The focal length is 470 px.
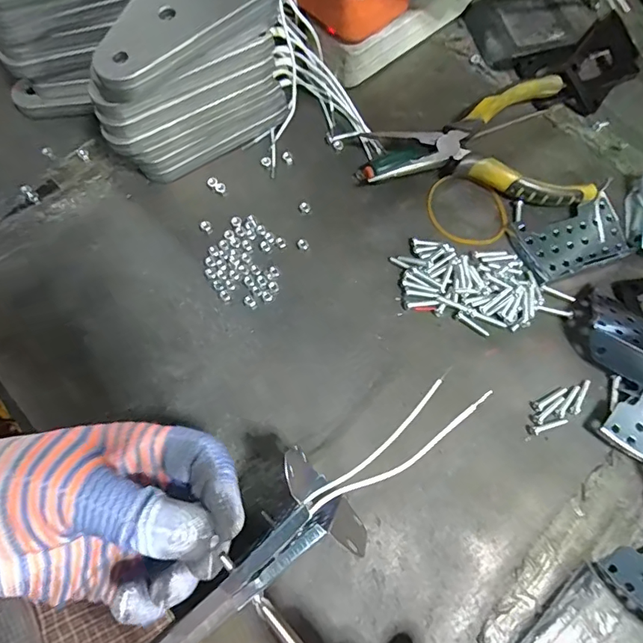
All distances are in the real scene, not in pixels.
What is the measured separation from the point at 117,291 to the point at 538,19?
374 millimetres

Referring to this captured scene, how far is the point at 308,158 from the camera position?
0.33 metres

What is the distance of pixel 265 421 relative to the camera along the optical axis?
26.9cm

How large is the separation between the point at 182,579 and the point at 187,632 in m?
0.02

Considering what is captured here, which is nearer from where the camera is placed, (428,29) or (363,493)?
(363,493)

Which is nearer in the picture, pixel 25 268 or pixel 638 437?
pixel 638 437

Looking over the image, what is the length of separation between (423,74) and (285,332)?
236 mm

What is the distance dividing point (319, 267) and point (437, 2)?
8.80 inches

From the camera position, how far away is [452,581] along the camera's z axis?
0.804 feet

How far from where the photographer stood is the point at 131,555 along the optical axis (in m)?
0.21

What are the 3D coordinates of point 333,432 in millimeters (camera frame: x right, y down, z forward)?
(7, 64, 269)

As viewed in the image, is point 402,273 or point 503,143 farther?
point 503,143

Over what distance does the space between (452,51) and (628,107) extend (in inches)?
5.43

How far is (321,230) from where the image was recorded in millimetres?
311

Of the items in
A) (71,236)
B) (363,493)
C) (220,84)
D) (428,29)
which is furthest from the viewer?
(428,29)

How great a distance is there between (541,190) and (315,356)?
7.29 inches

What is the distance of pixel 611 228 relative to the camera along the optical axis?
0.31 m

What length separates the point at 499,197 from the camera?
31.8cm

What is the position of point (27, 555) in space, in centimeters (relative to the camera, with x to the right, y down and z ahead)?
(-12.1, 9.6, 19.1)

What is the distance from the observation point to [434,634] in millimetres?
236

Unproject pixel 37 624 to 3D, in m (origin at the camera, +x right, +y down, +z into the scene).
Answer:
(-0.165, 0.176, 0.270)

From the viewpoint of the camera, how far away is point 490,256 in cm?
30.3

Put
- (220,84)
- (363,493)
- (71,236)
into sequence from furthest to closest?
(71,236) → (220,84) → (363,493)
